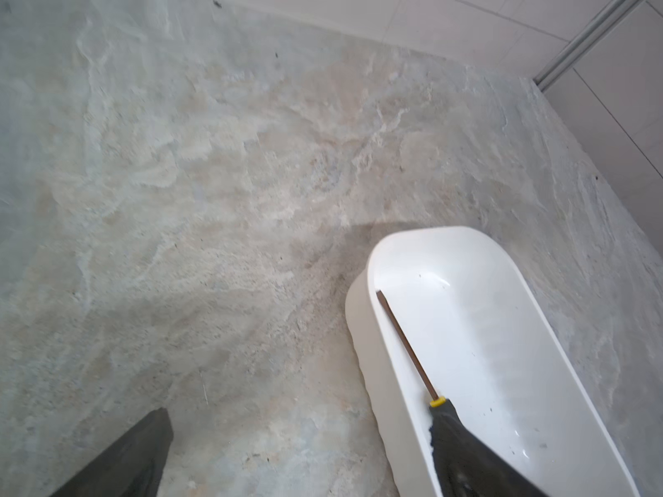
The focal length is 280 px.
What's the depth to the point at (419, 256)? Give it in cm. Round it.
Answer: Approx. 27 centimetres.
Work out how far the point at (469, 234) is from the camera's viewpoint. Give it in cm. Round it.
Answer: Approx. 26 centimetres.
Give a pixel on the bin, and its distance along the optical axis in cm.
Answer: (497, 322), 28 centimetres
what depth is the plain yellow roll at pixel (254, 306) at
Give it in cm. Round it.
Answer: There isn't a plain yellow roll in this view.
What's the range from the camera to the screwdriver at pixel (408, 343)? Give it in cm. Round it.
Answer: Approx. 25 centimetres.
